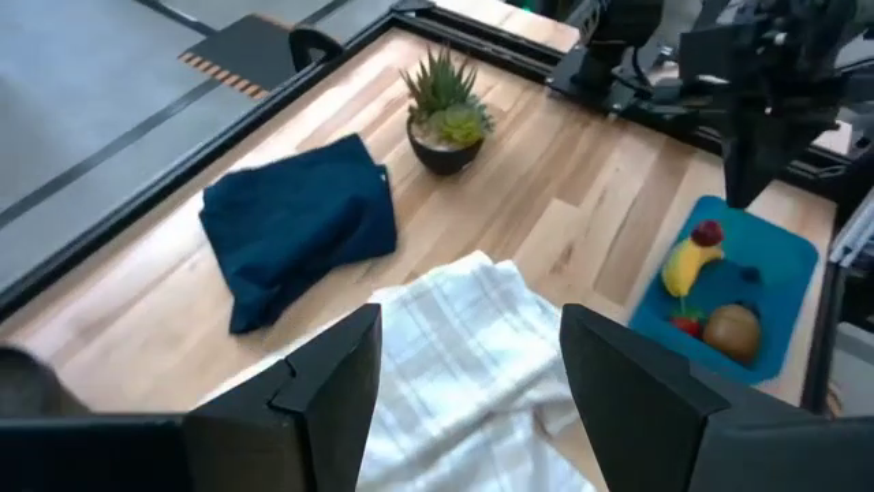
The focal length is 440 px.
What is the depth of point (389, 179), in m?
0.59
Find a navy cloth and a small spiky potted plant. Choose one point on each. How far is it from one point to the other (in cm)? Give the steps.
Navy cloth: pixel (298, 212), depth: about 53.6 cm
Small spiky potted plant: pixel (451, 123), depth: about 53.6 cm
Offset in the image plane: about 21.4 cm
Depth offset = 53.6 - 53.6 = 0.0 cm
Straight-line distance = sqrt(offset in the image plane^2 + depth offset^2) = sqrt(21.4^2 + 0.0^2) = 21.4 cm
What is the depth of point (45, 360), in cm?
44.2
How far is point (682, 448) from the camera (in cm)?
6.3
